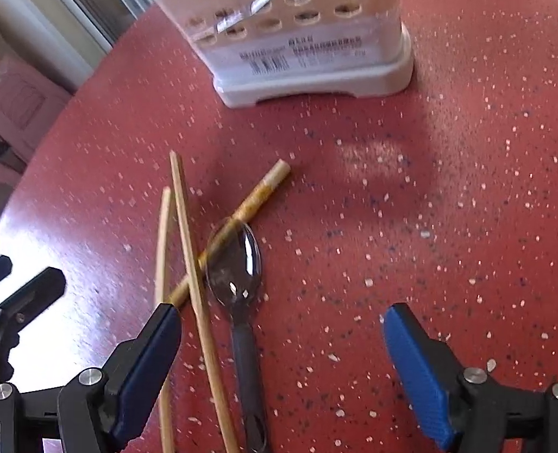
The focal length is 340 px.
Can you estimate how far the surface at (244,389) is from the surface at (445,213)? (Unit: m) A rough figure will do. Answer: 0.14 metres
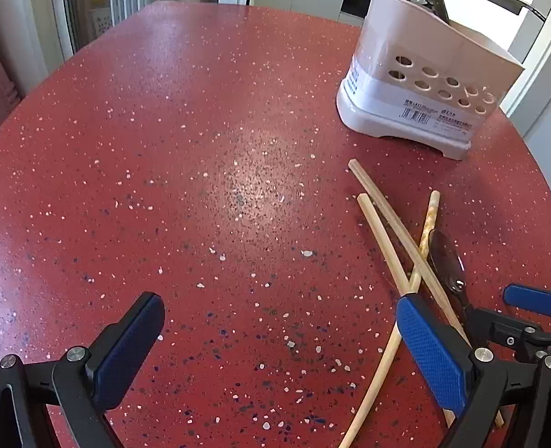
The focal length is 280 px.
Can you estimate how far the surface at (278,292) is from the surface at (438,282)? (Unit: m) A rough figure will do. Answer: 0.11 metres
